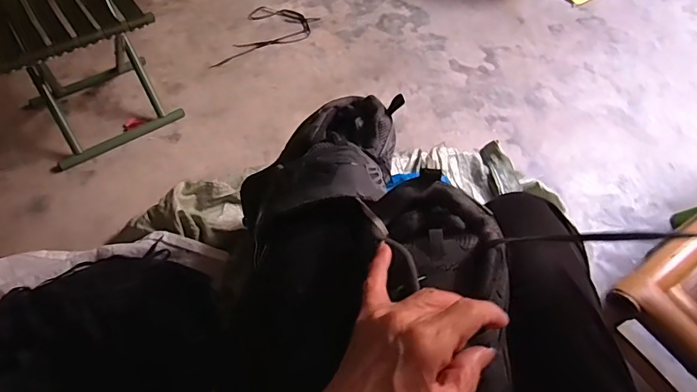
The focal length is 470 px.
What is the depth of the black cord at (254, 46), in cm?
139.9
